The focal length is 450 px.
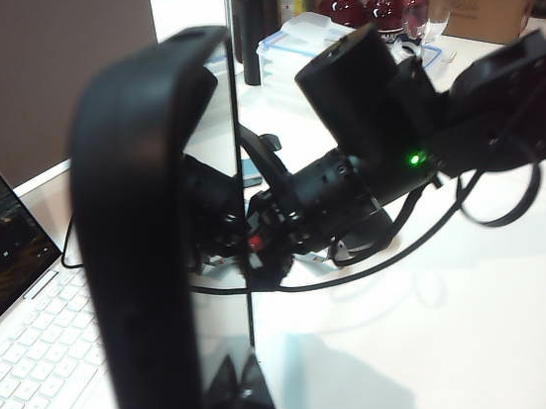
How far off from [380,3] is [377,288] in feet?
1.93

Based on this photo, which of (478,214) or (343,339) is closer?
(343,339)

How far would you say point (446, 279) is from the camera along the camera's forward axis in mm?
495

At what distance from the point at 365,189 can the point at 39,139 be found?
488 millimetres

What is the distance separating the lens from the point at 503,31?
3.407 feet

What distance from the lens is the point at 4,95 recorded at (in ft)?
1.79

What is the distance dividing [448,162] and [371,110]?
2.33 inches

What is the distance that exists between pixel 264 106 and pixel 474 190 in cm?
39.6

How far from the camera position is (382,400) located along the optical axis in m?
0.39

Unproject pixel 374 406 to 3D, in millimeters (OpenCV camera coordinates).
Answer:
(85, 170, 386)

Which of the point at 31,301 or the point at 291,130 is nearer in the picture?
the point at 31,301

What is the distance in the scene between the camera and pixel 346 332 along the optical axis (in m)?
0.44

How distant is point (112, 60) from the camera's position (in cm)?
66.2

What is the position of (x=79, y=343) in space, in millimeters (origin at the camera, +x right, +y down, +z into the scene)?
(-182, 131, 428)

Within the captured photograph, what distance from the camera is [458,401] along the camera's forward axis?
38.8 centimetres

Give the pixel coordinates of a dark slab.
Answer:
(141,253)

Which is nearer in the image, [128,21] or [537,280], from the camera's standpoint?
[537,280]

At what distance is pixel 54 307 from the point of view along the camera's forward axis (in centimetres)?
46.1
